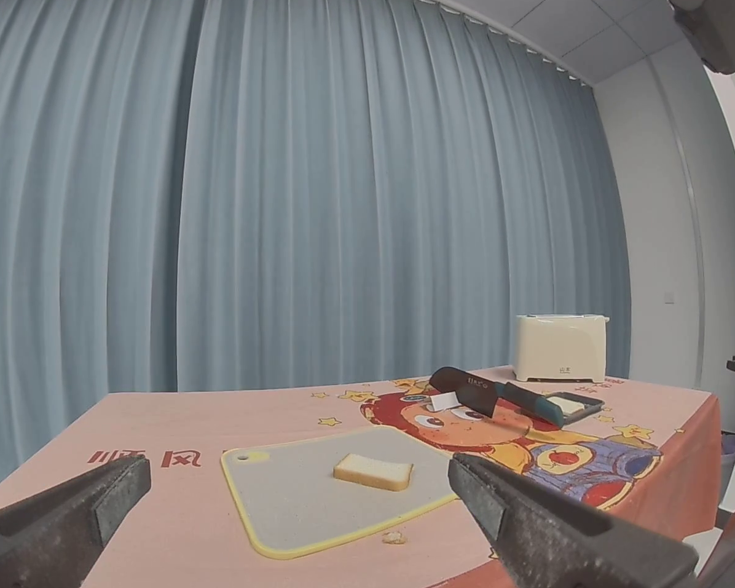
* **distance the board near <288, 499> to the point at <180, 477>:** 13 cm
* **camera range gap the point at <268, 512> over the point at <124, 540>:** 8 cm
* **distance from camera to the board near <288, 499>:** 27 cm
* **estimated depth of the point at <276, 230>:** 120 cm
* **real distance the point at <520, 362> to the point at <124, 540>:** 85 cm
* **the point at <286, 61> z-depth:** 124 cm
